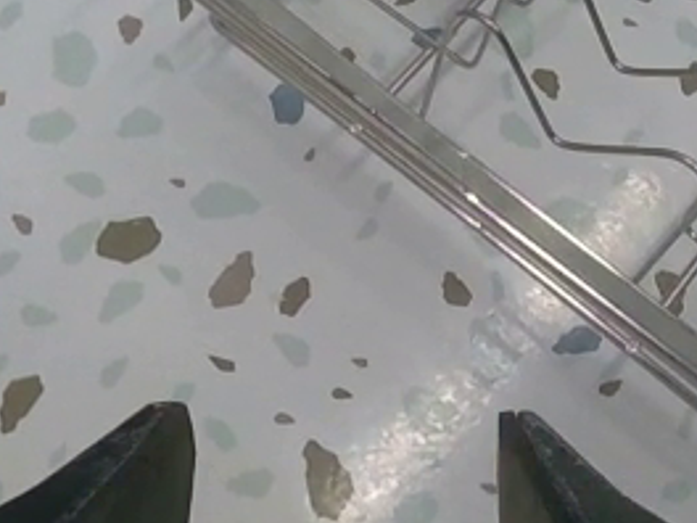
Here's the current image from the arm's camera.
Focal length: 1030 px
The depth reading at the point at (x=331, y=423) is 0.326 m.
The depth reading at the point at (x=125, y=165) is 0.352 m.
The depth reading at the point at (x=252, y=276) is 0.340 m.
